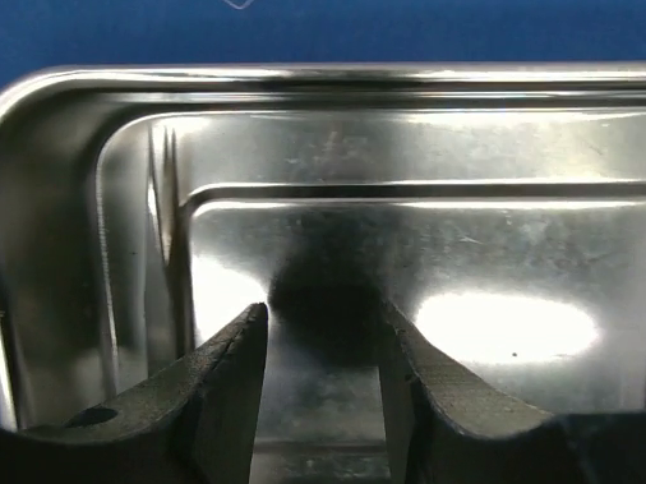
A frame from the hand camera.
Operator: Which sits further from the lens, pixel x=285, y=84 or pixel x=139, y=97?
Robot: pixel x=139, y=97
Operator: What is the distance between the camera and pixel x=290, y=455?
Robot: 17.9 centimeters
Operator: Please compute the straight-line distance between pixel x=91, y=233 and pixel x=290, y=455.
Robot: 10.1 centimeters
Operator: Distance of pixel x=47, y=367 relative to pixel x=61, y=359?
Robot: 0.8 centimeters
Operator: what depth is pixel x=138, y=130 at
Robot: 15.4 centimeters
